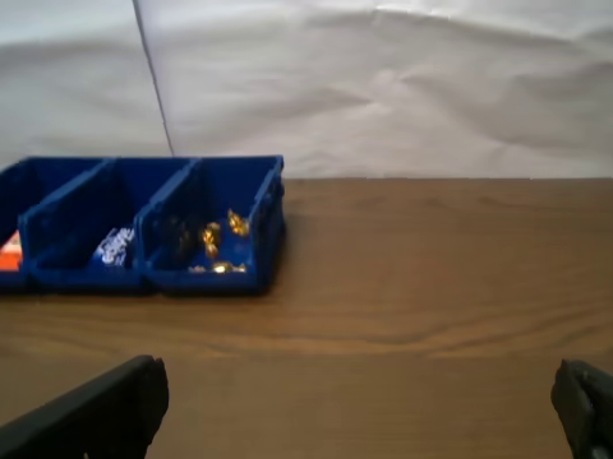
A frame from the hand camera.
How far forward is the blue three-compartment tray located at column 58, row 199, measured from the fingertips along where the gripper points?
26.8 centimetres
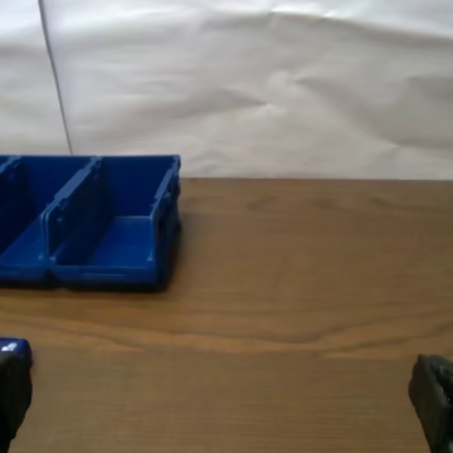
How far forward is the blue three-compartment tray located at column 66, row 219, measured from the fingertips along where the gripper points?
26.5 centimetres
